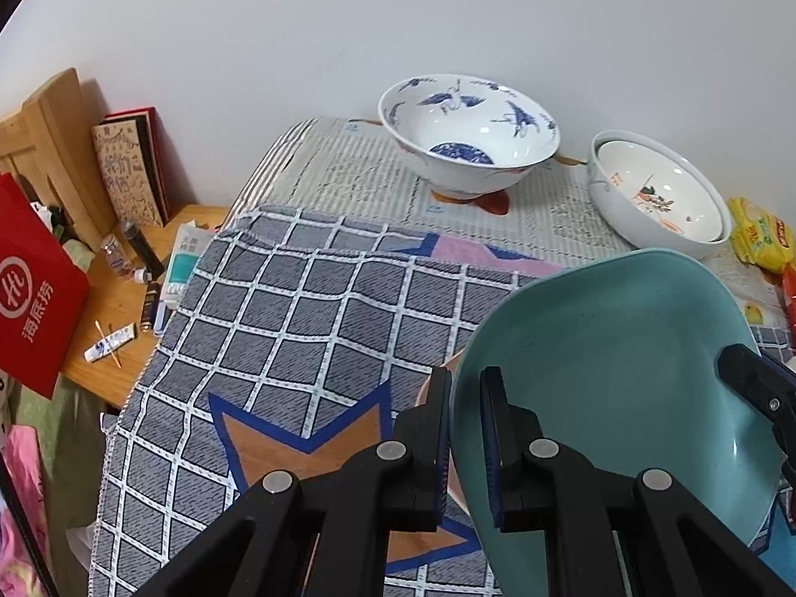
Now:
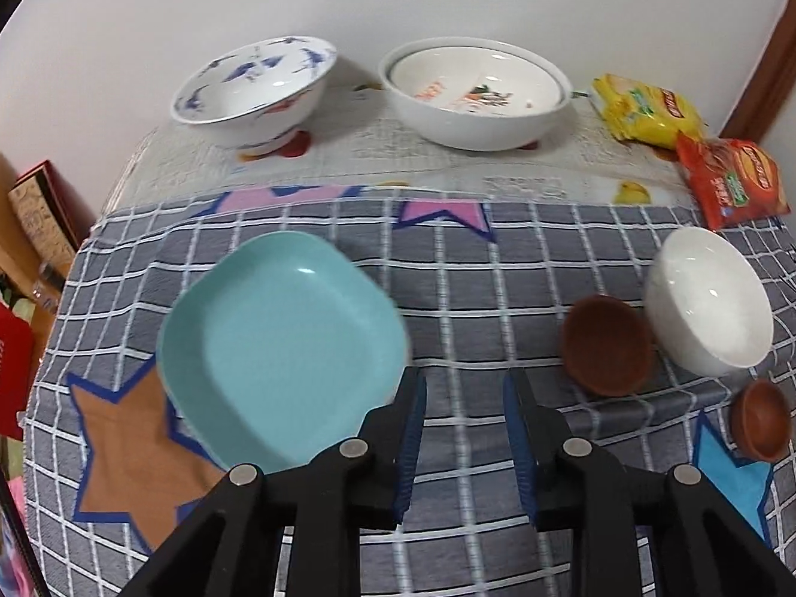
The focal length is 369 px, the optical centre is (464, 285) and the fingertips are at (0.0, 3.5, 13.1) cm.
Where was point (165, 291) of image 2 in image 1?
[372, 331]
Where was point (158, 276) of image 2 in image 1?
[362, 311]
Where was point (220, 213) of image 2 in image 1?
[437, 258]
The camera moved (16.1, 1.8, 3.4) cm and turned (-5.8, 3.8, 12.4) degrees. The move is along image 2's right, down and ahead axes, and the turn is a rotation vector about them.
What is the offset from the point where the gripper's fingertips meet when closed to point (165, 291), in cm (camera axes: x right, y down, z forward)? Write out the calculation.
Same point in image 1: (372, 331)
Lens distortion: too large to triangulate
Estimated depth ≈ 22.3 cm
Right of the camera ≈ -23.9 cm
Down from the camera ≈ 0.5 cm
From the fingertips = (right, down, depth) - fingertips = (-23.9, 0.5, 22.3) - (0.0, 3.5, 13.1) = (-23.9, -3.0, 9.2) cm
Would the fingertips close on that exact spot? no
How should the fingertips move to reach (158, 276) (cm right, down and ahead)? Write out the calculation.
Same point in image 1: (362, 311)
Lens distortion: too large to triangulate
Estimated depth ≈ 22.4 cm
Right of the camera ≈ -25.0 cm
Down from the camera ≈ -0.7 cm
From the fingertips = (right, down, depth) - fingertips = (-25.0, -0.7, 22.4) - (0.0, 3.5, 13.1) = (-25.0, -4.2, 9.3) cm
Would the fingertips close on that exact spot? no
